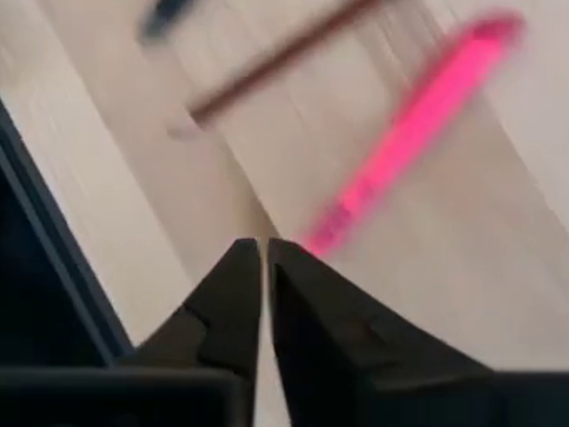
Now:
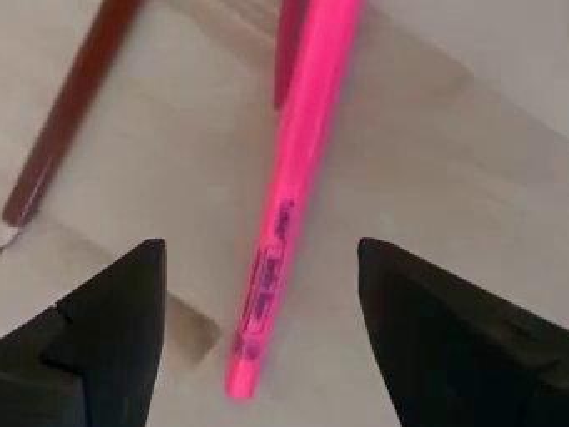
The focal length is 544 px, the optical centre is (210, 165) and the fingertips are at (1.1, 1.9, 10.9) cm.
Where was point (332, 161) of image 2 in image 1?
[412, 173]
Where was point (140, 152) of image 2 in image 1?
[293, 114]
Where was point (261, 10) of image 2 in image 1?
[410, 62]
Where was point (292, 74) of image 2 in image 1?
[410, 111]
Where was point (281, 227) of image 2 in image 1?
[363, 194]
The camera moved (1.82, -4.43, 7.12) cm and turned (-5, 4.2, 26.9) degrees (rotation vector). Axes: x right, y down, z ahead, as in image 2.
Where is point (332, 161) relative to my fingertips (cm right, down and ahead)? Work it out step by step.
In image 1: (412, 173)
Lens distortion: small
With the camera's turn undone = (412, 173) rotated by (5, -4.2, -26.9) degrees = (342, 45)
Parallax in y = 45 - 161 = -116 px
Pixels from centre = 45 - 165 = -120 px
Depth = (focal length × move down - pixels from centre × move ahead) / parallax = (544 × (-4.43) - (-120) × 7.12) / (-116) = (-2409.92 - (-854.4)) / (-116) = -1555.52 / (-116) = 13.4 cm
Right of the camera = (x - centre x) × depth / focal length = (332 - 210) × 13.4 / 544 = 3.0 cm
Down from the camera = (y - centre y) × depth / focal length = (161 - 165) × 13.4 / 544 = -0.1 cm
Offset = (right, down, depth) - fingertips = (3.0, -0.1, 13.4) - (1.1, 1.9, 10.9) = (1.9, -2.0, 2.5) cm
Between the fingers? no
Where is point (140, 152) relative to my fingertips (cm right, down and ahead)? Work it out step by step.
In image 1: (293, 114)
Lens distortion: small
With the camera's turn undone = (293, 114) rotated by (5, -4.2, -26.9) degrees = (212, 45)
Parallax in y = 45 - 152 = -107 px
Pixels from centre = 45 - 165 = -120 px
Depth = (focal length × move down - pixels from centre × move ahead) / parallax = (544 × (-4.43) - (-120) × 7.12) / (-107) = (-2409.92 - (-854.4)) / (-107) = -1555.52 / (-107) = 14.5 cm
Right of the camera = (x - centre x) × depth / focal length = (140 - 210) × 14.5 / 544 = -1.9 cm
Down from the camera = (y - centre y) × depth / focal length = (152 - 165) × 14.5 / 544 = -0.3 cm
Offset = (right, down, depth) - fingertips = (-1.9, -0.3, 14.5) - (1.1, 1.9, 10.9) = (-3.0, -2.2, 3.6) cm
Between the fingers? no
